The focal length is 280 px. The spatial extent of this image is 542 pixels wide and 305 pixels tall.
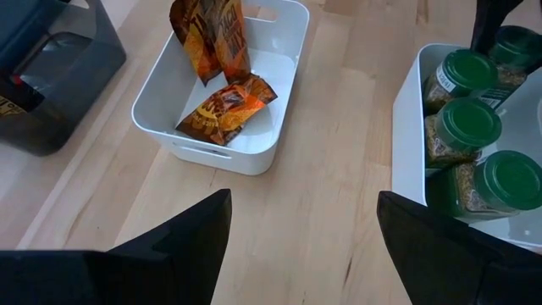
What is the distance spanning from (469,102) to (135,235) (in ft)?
1.104

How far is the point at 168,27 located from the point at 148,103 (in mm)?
195

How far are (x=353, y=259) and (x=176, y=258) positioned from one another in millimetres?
253

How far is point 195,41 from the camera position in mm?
297

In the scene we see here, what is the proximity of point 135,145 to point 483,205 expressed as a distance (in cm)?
34.8

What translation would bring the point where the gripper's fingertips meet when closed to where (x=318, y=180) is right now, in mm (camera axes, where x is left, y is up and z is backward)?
(-40, -8, -201)

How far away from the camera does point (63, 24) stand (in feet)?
1.290

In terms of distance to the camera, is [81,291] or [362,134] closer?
[81,291]

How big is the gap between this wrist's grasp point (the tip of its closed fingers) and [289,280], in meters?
0.191

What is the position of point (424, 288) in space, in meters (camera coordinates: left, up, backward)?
(-0.043, -0.038, -0.077)

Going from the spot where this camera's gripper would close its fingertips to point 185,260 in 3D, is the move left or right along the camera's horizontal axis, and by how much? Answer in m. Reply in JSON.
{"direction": "left", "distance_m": 0.031}

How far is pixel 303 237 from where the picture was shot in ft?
0.937

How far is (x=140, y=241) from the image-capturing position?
0.065 metres

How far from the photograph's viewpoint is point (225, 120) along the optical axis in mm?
317

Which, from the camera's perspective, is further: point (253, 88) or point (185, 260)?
point (253, 88)

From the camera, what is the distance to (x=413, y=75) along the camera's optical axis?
285mm

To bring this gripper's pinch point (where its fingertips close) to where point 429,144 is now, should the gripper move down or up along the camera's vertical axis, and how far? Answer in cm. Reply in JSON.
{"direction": "up", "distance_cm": 2.9}

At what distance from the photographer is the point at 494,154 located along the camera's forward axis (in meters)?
0.205

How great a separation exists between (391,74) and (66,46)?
1.492ft

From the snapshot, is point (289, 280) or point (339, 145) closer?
point (289, 280)

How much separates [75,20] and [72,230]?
299 mm

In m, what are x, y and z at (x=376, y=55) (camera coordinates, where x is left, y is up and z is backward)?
(-0.144, 0.141, -0.383)

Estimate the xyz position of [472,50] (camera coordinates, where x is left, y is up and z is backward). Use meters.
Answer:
(-0.186, 0.098, -0.253)

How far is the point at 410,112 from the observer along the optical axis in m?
0.281

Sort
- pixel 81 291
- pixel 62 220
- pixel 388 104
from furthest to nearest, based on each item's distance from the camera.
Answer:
1. pixel 388 104
2. pixel 62 220
3. pixel 81 291

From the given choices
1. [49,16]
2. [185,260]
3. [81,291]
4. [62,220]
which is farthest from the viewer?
[49,16]

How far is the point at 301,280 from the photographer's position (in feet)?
0.885
